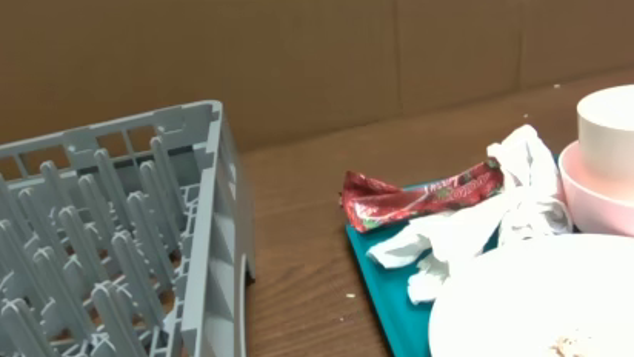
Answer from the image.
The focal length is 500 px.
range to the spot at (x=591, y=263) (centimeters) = 32.7
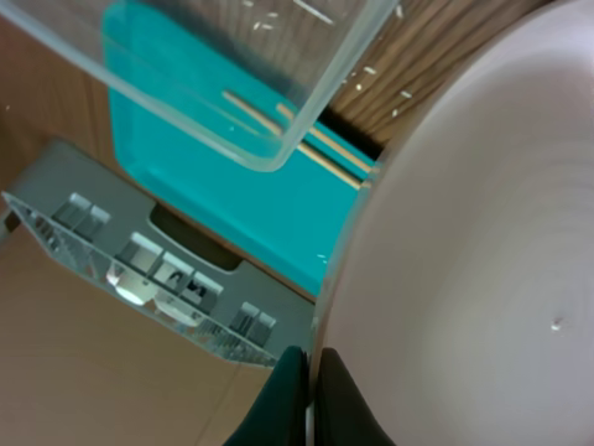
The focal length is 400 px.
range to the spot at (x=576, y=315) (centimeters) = 13.6
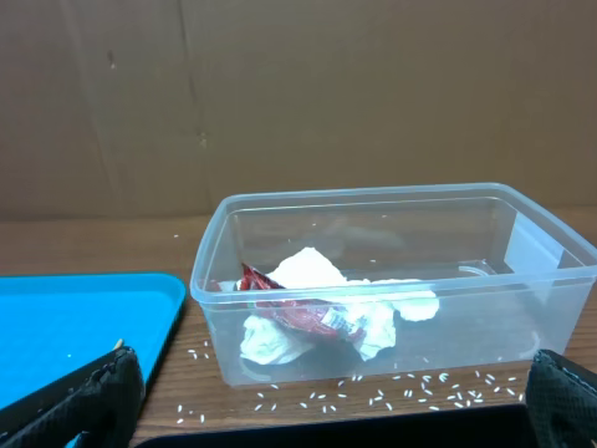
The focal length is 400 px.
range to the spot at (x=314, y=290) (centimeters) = 28.2
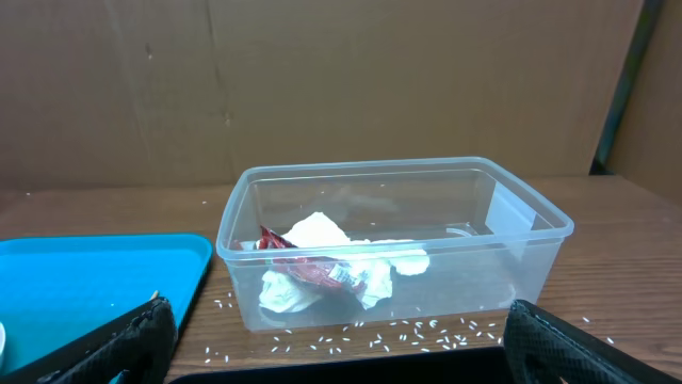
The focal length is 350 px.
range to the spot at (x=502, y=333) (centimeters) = 32.0
